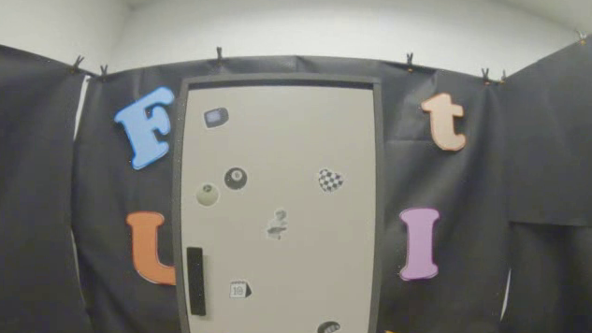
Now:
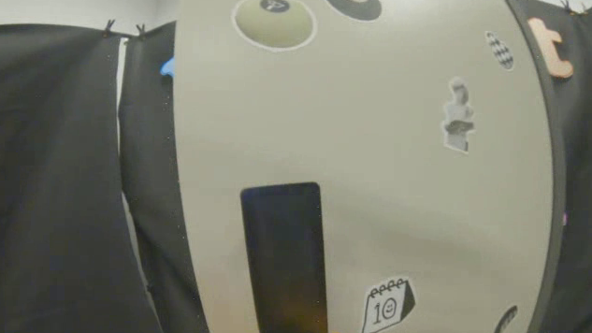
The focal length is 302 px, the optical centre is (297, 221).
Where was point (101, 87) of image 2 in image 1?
[63, 120]
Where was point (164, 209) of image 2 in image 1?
[103, 241]
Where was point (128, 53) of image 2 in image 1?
[89, 91]
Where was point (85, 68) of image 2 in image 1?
[52, 101]
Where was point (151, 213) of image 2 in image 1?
[92, 244]
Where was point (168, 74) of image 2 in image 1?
[121, 122]
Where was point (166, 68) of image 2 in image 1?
[119, 116]
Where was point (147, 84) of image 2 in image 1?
[100, 127]
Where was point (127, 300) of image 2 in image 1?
[68, 315]
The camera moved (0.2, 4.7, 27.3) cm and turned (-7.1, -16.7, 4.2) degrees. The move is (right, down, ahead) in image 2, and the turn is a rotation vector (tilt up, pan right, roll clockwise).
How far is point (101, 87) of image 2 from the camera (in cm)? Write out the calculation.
Same point in image 1: (63, 120)
Lens distortion: too large to triangulate
Depth by eye ≈ 84.3 cm
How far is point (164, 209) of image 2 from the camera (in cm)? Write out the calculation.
Same point in image 1: (103, 241)
Lens distortion: too large to triangulate
Depth by eye ≈ 95.0 cm
